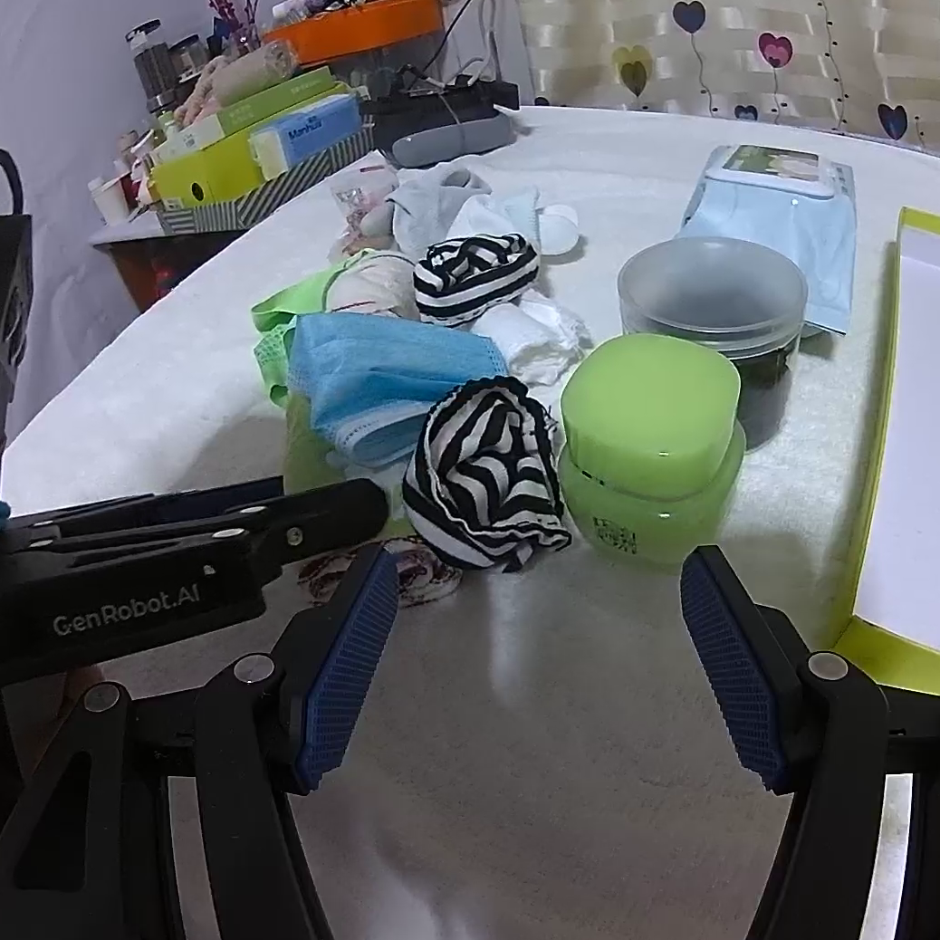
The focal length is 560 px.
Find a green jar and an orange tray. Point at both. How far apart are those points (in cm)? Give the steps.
Green jar: at (652, 461), depth ≈ 13.7 cm
Orange tray: at (358, 22), depth ≈ 65.2 cm
Offset in the image plane ≈ 66.7 cm
Depth offset = 65.2 - 13.7 = 51.5 cm
Straight-line distance = √(offset in the image plane² + depth offset²) = √(66.7² + 51.5²) = 84.3 cm
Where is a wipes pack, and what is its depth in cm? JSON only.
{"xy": [779, 216], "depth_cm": 21.6}
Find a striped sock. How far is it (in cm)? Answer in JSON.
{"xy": [489, 474], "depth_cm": 16.2}
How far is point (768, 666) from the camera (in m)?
0.074
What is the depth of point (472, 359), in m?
0.213
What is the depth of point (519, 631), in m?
0.165
